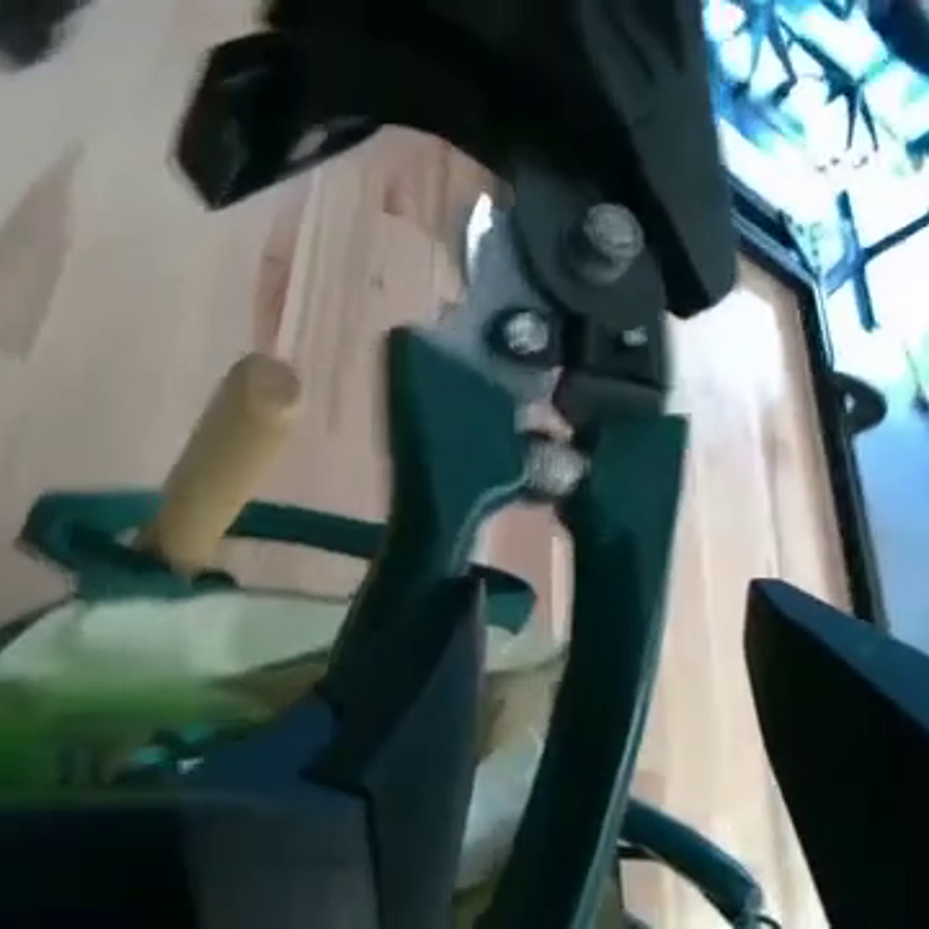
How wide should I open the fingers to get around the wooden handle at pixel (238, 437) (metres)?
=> 0.016
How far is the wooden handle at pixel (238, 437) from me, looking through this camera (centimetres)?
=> 16.9
